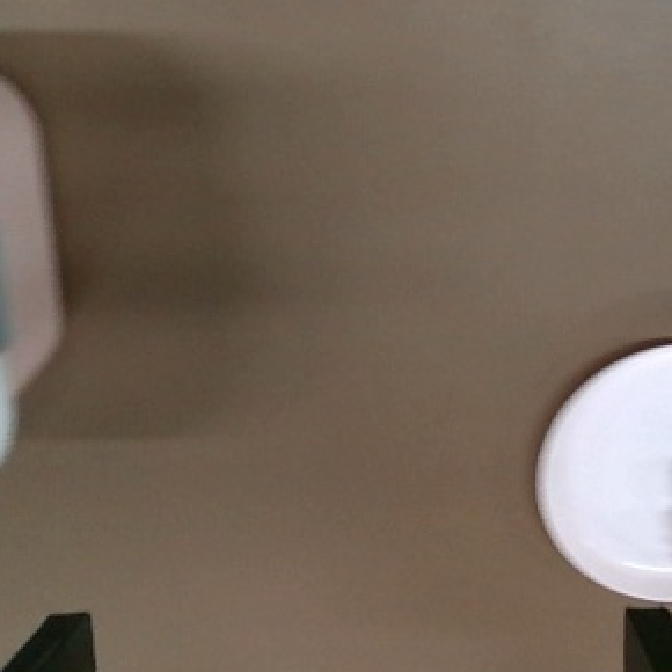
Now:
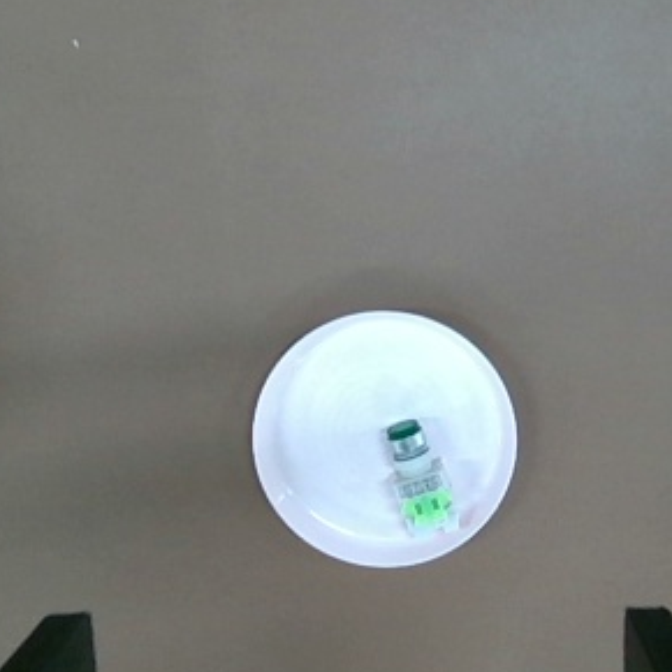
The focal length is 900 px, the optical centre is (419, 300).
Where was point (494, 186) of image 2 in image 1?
out of view
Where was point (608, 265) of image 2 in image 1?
out of view
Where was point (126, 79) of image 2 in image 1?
[467, 38]
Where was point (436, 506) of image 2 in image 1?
out of view
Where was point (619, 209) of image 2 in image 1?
out of view
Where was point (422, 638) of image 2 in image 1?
hidden
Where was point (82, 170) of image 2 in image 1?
[396, 136]
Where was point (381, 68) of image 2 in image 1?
out of view
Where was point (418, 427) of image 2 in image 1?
out of view
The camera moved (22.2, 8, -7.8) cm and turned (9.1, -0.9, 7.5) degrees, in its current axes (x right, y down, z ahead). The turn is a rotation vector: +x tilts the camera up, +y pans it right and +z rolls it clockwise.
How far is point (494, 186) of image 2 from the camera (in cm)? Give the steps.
Same point in image 1: out of view, so can't triangulate
Depth by eye ~ 61.8 cm
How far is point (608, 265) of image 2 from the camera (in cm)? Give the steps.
Same point in image 1: out of view, so can't triangulate
Depth by eye ~ 62.4 cm
